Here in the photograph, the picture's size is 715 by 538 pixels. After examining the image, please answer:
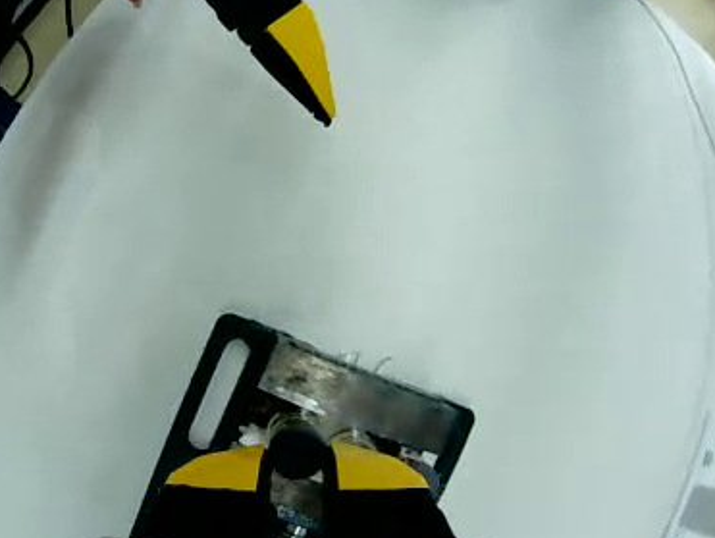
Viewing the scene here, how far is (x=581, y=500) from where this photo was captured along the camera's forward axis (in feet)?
0.674

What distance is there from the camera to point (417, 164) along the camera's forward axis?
0.712 feet

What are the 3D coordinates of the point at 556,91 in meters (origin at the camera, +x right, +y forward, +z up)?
(0.148, 0.250, 0.123)

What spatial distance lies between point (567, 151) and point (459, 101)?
3.27 inches

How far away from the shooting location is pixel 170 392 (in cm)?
17.4

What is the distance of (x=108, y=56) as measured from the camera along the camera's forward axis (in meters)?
0.195

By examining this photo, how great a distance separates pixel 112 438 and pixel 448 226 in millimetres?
205

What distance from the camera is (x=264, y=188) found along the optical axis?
0.199 metres

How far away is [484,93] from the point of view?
0.236 meters

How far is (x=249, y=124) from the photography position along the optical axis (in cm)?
20.4

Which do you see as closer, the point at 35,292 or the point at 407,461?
the point at 407,461

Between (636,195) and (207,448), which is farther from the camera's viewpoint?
(636,195)

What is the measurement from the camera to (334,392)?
147 millimetres

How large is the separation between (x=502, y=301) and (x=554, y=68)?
0.184 m

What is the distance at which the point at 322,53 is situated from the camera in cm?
14.2

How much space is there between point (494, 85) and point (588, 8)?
0.192 meters

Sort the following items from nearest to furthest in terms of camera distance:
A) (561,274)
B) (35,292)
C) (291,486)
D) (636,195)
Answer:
(291,486), (35,292), (561,274), (636,195)

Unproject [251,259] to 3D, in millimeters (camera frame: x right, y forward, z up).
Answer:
(-51, 192, 4)

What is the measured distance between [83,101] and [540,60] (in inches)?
12.28

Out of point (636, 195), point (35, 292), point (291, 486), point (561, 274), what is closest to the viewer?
point (291, 486)

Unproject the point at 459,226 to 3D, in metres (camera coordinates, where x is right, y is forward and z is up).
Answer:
(0.056, 0.215, 0.022)

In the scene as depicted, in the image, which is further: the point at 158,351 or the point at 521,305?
the point at 521,305

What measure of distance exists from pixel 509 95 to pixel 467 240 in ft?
0.357
